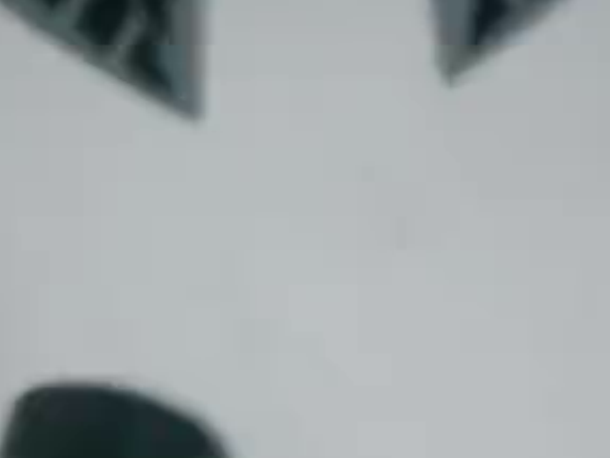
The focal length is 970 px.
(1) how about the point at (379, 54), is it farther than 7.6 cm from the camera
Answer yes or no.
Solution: yes
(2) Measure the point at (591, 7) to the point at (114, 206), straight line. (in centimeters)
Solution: 8.9
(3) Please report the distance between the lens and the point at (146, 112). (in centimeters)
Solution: 17.0
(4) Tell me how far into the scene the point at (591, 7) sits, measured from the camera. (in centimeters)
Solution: 16.6
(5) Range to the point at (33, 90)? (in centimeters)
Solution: 16.8
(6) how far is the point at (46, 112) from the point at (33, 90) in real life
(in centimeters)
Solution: 0.4
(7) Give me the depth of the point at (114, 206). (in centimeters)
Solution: 17.9
